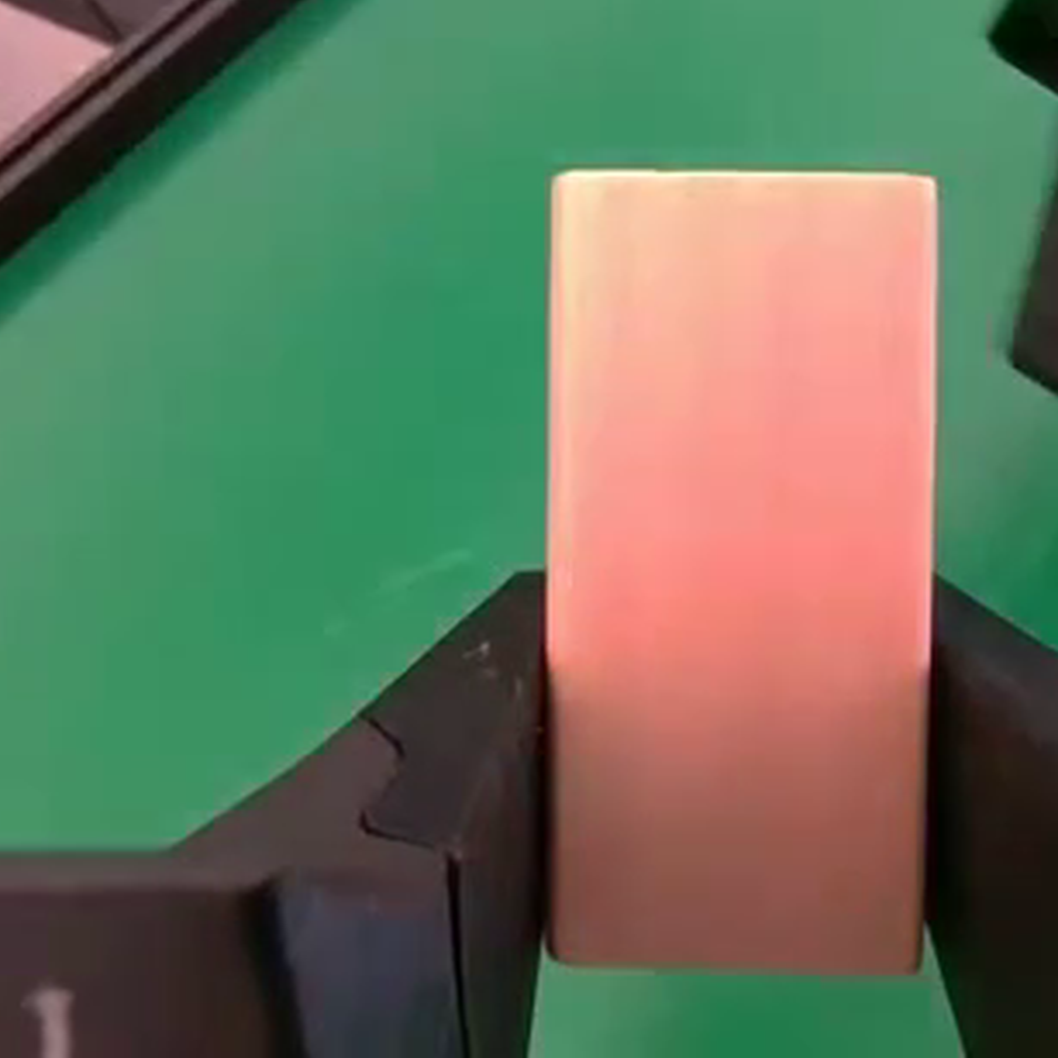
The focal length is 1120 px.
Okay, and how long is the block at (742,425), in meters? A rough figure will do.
0.06 meters.
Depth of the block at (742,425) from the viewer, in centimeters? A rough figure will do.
8 centimeters.
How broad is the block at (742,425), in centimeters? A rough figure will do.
3 centimeters.
